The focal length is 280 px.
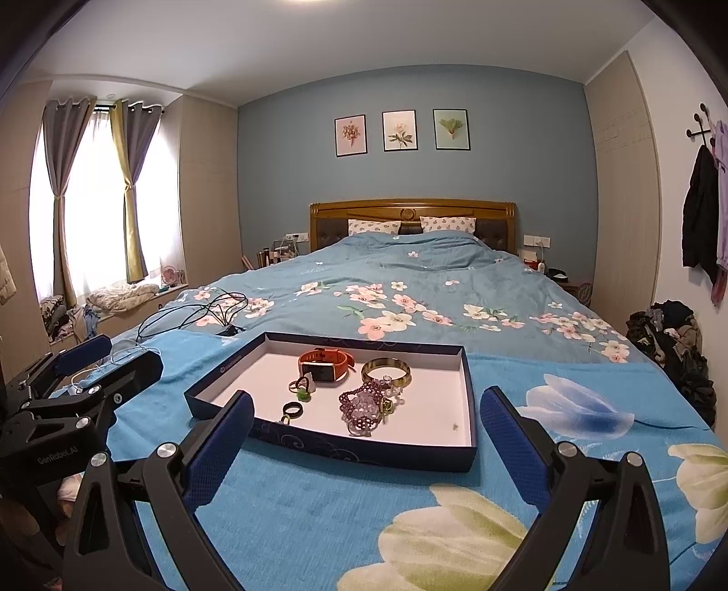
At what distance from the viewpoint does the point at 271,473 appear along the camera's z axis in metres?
0.201

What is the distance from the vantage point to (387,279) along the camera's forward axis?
1.044m

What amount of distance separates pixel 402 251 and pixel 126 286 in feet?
7.569

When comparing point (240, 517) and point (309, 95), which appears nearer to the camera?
point (240, 517)

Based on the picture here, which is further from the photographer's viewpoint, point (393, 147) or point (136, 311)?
point (393, 147)

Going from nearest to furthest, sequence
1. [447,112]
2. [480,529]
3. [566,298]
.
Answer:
1. [480,529]
2. [566,298]
3. [447,112]

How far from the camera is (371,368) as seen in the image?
36.5 cm

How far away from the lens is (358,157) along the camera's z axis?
7.238 ft

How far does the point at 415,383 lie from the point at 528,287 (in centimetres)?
98.0

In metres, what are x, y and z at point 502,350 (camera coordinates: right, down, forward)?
(0.294, 0.077, 0.549)

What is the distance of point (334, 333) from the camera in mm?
615

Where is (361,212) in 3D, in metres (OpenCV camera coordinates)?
(-0.030, -0.875, 2.290)

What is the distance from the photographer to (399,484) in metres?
0.192

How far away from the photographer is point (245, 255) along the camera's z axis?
288.0cm

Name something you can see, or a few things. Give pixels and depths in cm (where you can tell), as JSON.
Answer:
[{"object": "orange watch", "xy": [326, 362]}, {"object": "gold bangle", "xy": [386, 371]}, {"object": "dark blue box lid", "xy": [346, 448], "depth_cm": 21.2}, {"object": "black ring", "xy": [291, 409]}, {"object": "purple bead bracelet", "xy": [362, 407]}]

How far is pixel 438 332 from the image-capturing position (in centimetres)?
62.3

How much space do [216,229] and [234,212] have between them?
1.069 feet

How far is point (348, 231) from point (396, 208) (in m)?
0.447
